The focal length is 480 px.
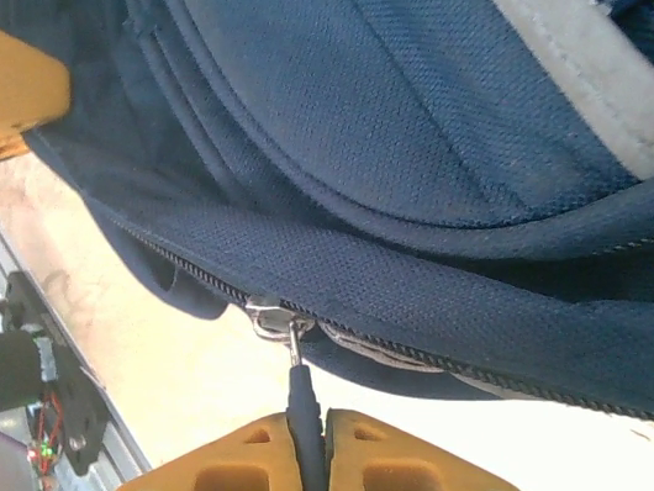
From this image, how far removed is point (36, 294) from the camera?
0.433m

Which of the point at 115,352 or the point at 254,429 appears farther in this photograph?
the point at 115,352

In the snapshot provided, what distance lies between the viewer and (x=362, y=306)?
0.081 meters

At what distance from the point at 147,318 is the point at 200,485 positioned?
0.259 m

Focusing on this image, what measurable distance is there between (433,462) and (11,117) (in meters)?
0.134

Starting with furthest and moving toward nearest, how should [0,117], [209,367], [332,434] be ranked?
[209,367] → [0,117] → [332,434]

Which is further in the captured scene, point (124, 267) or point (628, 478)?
point (124, 267)

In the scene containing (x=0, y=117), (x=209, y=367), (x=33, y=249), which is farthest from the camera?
(x=33, y=249)

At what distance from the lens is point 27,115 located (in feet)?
0.435

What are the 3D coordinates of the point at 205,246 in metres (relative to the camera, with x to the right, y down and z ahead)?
(-0.024, 0.000, 0.095)

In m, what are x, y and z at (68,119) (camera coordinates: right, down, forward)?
(-0.077, -0.038, 0.143)

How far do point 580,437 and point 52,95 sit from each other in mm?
185

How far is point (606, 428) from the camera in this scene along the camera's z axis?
137mm

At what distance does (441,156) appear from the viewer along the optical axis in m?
0.095

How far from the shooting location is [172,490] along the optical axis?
6.2 centimetres

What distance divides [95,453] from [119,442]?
0.123ft

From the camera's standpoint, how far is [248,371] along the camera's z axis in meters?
0.242

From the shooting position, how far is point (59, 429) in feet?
1.250

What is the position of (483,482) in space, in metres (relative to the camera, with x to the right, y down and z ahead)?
(0.022, 0.033, 0.065)

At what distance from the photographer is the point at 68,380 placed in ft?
1.224

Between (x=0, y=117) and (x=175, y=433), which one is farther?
(x=175, y=433)

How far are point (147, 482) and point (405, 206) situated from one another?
0.207 feet
